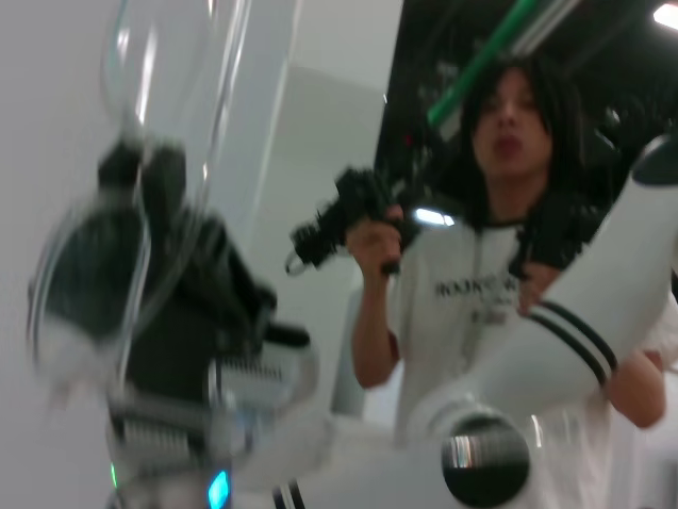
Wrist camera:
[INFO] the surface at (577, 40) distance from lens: 418.9 centimetres.
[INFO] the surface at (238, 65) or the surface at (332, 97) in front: The surface at (238, 65).
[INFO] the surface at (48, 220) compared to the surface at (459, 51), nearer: The surface at (48, 220).
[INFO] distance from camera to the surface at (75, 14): 80.7 centimetres.
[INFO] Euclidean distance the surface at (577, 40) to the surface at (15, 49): 405.6 centimetres.
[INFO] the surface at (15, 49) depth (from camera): 78.4 centimetres.
